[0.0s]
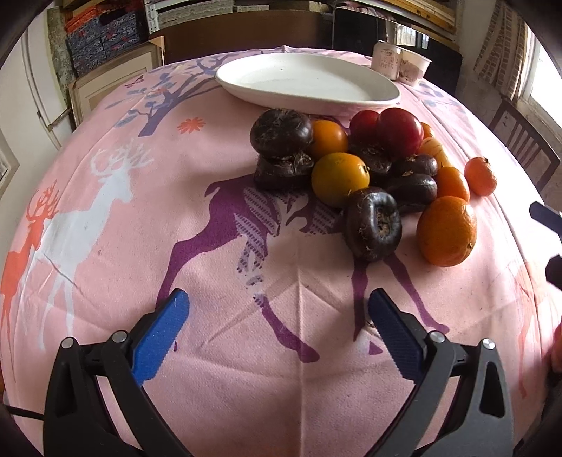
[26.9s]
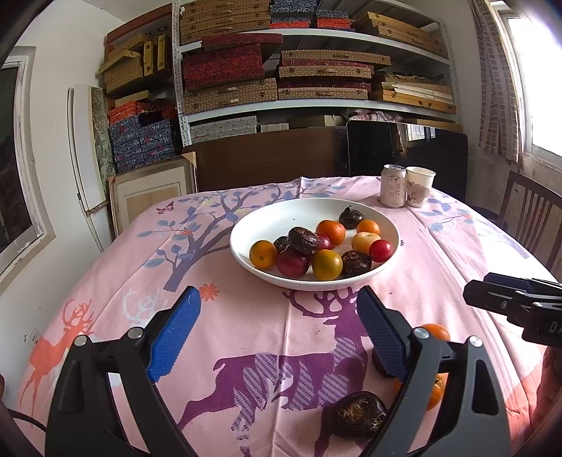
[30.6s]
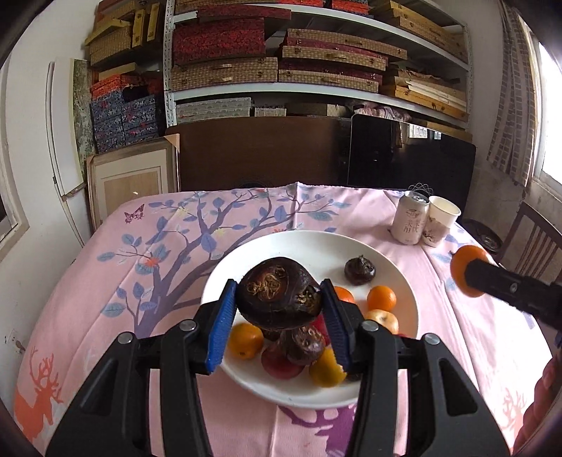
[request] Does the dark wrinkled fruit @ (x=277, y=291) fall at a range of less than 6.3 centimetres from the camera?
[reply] no
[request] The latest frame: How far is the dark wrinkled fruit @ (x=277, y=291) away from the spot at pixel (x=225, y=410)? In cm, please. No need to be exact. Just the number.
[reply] 15
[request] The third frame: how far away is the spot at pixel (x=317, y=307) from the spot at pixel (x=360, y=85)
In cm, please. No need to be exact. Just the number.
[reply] 117
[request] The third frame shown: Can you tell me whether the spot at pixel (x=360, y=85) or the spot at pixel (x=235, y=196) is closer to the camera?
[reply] spot at pixel (x=235, y=196)
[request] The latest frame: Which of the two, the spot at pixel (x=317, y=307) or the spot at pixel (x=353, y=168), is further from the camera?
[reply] spot at pixel (x=353, y=168)
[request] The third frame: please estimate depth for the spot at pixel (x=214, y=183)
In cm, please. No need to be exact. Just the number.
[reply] 107
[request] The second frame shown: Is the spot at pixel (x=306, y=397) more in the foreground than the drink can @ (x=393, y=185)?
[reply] yes
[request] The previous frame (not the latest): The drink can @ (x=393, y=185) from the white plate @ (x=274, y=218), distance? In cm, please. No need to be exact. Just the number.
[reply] 27
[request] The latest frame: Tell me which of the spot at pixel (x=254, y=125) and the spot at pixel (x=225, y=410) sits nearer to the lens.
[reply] spot at pixel (x=225, y=410)
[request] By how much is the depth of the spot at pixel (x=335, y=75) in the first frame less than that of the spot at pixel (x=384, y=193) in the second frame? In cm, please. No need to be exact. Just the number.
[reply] 15
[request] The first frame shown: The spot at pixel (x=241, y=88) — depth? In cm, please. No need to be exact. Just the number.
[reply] 18
